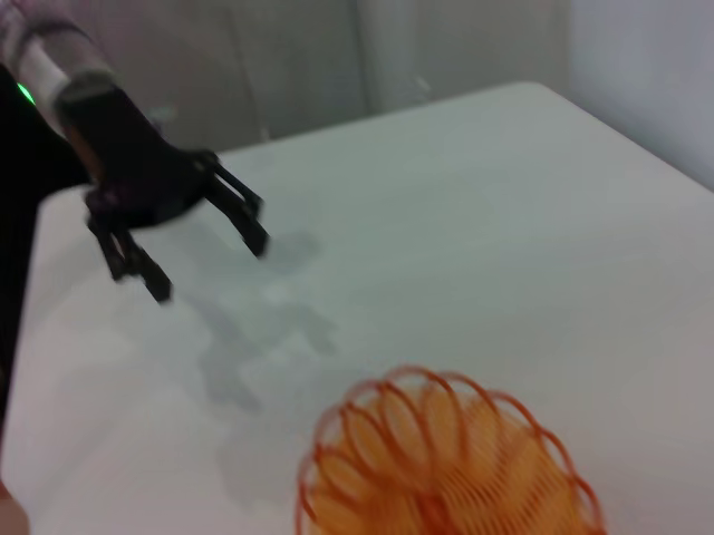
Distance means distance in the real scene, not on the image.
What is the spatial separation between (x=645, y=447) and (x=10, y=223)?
1.375 metres

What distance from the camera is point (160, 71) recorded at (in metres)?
1.747

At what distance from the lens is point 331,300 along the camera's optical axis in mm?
545

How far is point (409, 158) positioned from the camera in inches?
28.66

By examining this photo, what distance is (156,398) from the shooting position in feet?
1.558

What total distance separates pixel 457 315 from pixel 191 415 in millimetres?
207

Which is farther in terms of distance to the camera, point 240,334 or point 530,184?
point 530,184

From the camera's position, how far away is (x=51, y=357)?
1.710ft

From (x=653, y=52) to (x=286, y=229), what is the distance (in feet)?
1.356

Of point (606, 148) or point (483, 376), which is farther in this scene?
point (606, 148)

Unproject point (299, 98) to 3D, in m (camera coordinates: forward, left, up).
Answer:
(2.098, 0.202, 0.529)

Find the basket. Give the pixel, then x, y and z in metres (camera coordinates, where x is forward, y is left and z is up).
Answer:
(447, 457), at (0.381, -0.047, -0.106)

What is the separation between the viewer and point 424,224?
621 mm

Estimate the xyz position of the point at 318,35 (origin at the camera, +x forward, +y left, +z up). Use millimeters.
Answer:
(2084, 142, 720)

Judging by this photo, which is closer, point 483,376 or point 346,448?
point 346,448

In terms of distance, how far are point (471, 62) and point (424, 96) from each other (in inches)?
11.85

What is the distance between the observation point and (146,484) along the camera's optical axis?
41.8 centimetres

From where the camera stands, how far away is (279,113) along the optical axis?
205.0 centimetres
